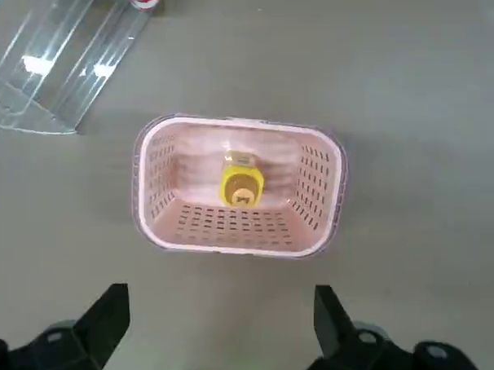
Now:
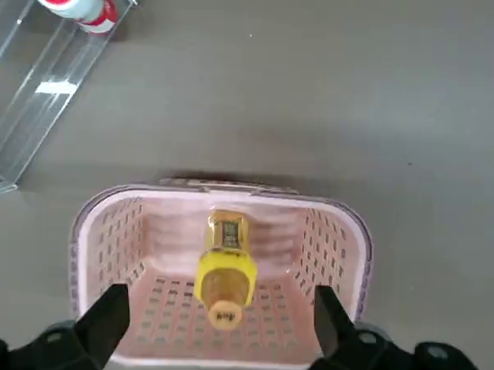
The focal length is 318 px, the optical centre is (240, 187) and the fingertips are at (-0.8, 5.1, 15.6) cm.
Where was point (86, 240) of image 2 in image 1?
[145, 152]
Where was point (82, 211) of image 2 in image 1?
[142, 132]
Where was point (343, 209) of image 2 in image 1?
[327, 135]
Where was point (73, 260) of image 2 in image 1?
[136, 166]
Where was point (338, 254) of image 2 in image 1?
[324, 174]
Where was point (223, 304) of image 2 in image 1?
[242, 191]
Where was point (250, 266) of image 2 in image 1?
[259, 175]
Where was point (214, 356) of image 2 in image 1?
[232, 246]
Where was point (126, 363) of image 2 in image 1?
[169, 246]
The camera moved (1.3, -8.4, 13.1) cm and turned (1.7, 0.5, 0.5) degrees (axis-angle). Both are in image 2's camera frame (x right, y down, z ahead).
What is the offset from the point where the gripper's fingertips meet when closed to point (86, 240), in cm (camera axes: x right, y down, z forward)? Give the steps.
Same point in image 1: (145, 152)
Lens distortion: small
Without the rotation = (145, 152) rotated by (-1.7, -0.5, -0.5) degrees = (142, 162)
Disparity in y = 162 - 240 = -78 px
Pixels from centre = 162 - 187 = -25 px
Depth = (focal length × move down - pixels from centre × move ahead) / disparity = (318 × (-8.4) - (-25) × 13.1) / (-78) = (-2671.2 - (-327.5)) / (-78) = -2343.7 / (-78) = 30.0 cm
Right of the camera = (x - centre x) × depth / focal length = (86 - 240) × 30.0 / 318 = -14.5 cm
Down from the camera = (y - centre y) × depth / focal length = (240 - 187) × 30.0 / 318 = 5.0 cm
From the fingertips = (right, down, depth) - fingertips = (-14.5, 5.0, 30.0) - (-0.8, 5.1, 15.6) = (-13.7, -0.1, 14.4) cm
Would the fingertips close on that exact spot? no
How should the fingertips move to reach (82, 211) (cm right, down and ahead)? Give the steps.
Same point in image 1: (142, 132)
Lens distortion: small
Without the rotation = (142, 132) rotated by (-1.7, -0.5, -0.5) degrees = (139, 142)
Disparity in y = 142 - 211 = -69 px
Pixels from centre = 142 - 187 = -45 px
Depth = (focal length × move down - pixels from centre × move ahead) / disparity = (318 × (-8.4) - (-45) × 13.1) / (-69) = (-2671.2 - (-589.5)) / (-69) = -2081.7 / (-69) = 30.2 cm
Right of the camera = (x - centre x) × depth / focal length = (82 - 240) × 30.2 / 318 = -15.0 cm
Down from the camera = (y - centre y) × depth / focal length = (211 - 187) × 30.2 / 318 = 2.3 cm
From the fingertips = (right, down, depth) - fingertips = (-15.0, 2.3, 30.2) - (-0.8, 5.1, 15.6) = (-14.2, -2.8, 14.6) cm
Would the fingertips close on that exact spot? no
